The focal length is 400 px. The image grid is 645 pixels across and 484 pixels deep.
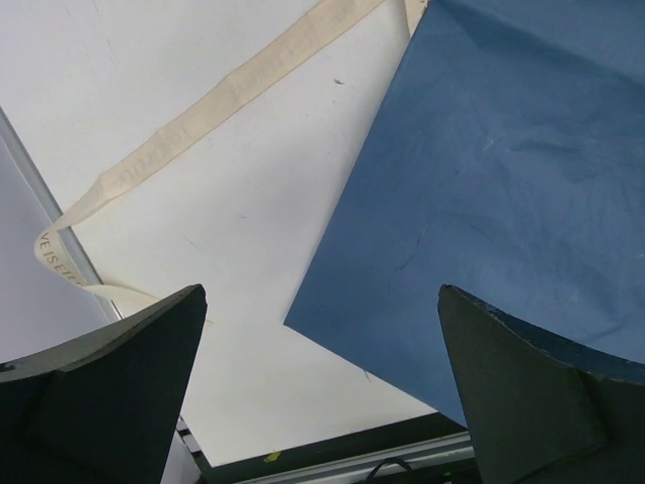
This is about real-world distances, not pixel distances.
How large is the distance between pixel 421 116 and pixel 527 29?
0.079 metres

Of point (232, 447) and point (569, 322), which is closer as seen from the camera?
point (569, 322)

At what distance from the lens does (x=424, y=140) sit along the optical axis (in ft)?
0.865

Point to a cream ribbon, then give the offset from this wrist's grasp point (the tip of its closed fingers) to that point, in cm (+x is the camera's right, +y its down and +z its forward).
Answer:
[202,116], offset (-9.8, -12.3, 14.9)

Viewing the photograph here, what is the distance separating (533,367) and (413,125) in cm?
21.3

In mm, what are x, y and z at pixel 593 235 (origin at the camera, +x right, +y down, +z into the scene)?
(172, -12, 254)

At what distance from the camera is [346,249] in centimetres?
29.8

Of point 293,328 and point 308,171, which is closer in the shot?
point 308,171

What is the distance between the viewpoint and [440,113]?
256mm

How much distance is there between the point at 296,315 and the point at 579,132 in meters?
0.238

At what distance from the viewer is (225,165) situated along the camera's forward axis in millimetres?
306

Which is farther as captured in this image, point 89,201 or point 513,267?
point 89,201

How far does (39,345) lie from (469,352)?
432 mm

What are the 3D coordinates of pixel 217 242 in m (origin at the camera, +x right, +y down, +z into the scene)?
(-0.095, -0.008, 0.326)

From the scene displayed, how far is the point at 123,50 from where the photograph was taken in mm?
299

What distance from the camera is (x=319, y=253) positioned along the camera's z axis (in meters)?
0.305

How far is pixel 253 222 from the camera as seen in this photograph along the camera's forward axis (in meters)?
0.313

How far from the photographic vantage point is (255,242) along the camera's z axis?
318mm
